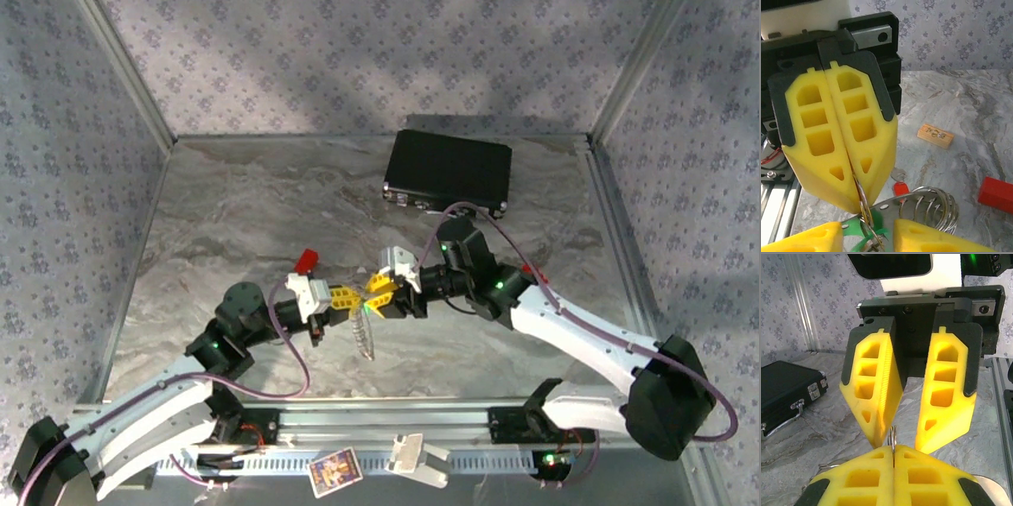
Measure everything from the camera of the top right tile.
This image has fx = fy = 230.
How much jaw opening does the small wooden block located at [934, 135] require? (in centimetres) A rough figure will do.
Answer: Somewhere near 3 cm.
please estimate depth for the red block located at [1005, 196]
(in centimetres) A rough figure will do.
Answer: It's roughly 32 cm from the lens.
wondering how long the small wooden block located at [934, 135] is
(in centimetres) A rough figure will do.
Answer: It comes to about 6 cm.
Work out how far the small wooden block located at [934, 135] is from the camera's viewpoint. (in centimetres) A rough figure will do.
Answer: That's 43 cm.
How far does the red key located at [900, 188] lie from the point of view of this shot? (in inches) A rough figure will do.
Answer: Depth: 14 in.
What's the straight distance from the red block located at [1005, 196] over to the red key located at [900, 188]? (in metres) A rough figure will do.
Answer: Somewhere around 0.14 m.
